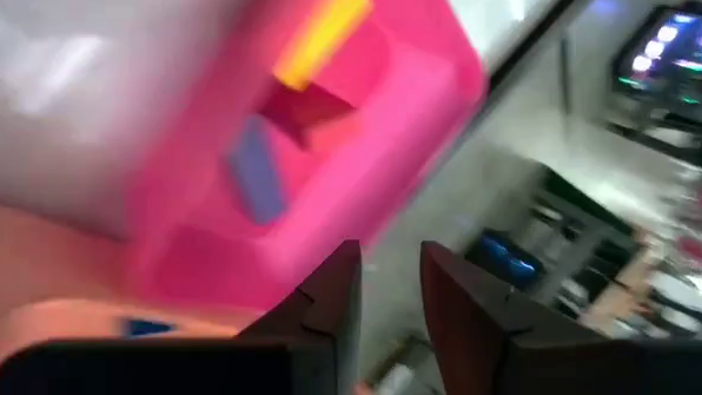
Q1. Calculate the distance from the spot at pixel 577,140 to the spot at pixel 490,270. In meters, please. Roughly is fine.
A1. 1.1 metres

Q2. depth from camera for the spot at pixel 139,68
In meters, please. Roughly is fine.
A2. 0.2 metres

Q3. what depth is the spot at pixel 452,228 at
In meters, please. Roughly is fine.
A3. 2.3 metres

